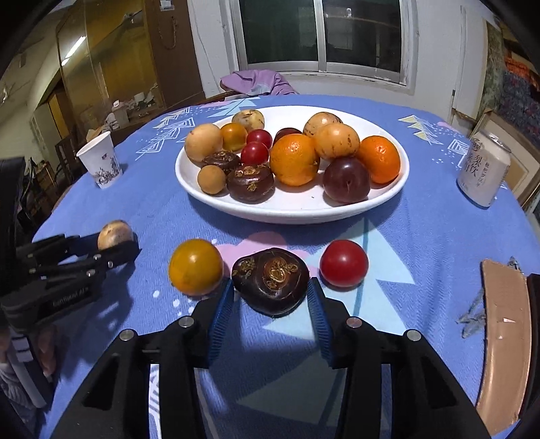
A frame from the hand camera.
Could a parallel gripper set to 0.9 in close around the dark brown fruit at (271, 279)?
No
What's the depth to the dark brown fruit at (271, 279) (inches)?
About 4.5 in
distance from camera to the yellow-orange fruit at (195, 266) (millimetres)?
About 118 mm
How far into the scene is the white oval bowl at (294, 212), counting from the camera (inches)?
About 5.0 in
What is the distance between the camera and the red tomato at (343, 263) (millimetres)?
About 117 mm
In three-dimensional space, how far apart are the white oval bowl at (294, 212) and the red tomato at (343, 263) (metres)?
About 0.044 m
